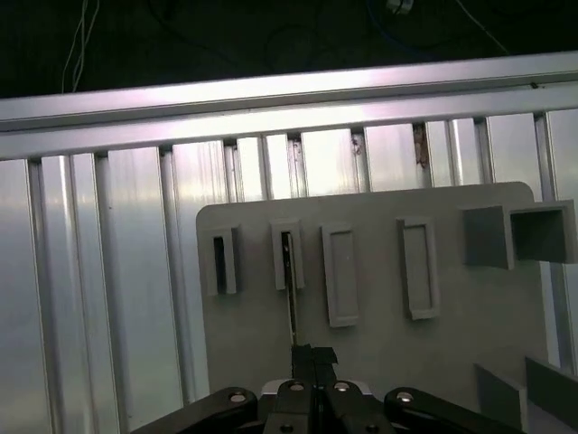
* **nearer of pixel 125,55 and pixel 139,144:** Pixel 139,144.
